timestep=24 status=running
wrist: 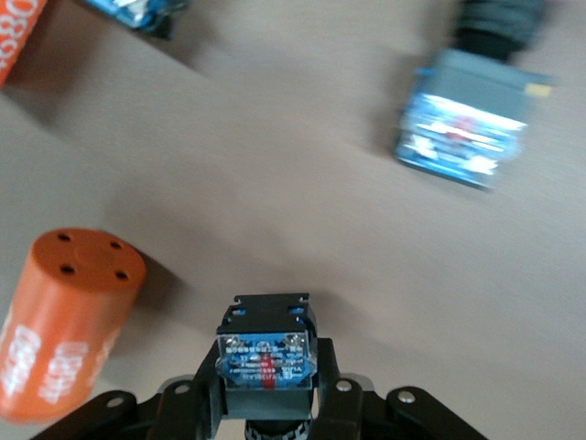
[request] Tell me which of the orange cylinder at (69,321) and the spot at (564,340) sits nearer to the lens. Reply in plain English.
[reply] The orange cylinder at (69,321) and the spot at (564,340) differ in depth, and the closer of them is the orange cylinder at (69,321).
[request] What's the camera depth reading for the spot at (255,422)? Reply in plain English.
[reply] The z-distance from the camera to the spot at (255,422) is 138 mm.
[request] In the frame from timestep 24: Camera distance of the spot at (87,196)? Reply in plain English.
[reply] The z-distance from the camera to the spot at (87,196) is 167 mm.
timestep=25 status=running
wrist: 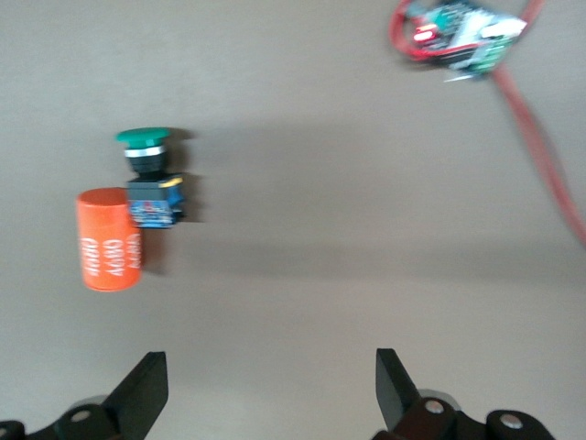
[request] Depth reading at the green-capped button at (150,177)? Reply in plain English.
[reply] The distance between the lens and the green-capped button at (150,177) is 280 mm.
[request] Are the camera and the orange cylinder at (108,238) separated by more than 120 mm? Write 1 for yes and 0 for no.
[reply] 1
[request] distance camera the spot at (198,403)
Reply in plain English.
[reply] The spot at (198,403) is at a depth of 384 mm.
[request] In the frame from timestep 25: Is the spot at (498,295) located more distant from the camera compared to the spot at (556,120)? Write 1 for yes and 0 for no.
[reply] 1
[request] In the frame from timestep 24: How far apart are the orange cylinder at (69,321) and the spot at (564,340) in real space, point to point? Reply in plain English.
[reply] Measured in 3D, the distance from the orange cylinder at (69,321) to the spot at (564,340) is 221 mm.
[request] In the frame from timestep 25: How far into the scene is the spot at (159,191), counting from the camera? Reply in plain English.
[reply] The camera is separated from the spot at (159,191) by 276 mm.
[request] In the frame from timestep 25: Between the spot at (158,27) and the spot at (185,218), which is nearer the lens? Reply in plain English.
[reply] Out of the spot at (185,218) and the spot at (158,27), closest to the camera is the spot at (158,27).
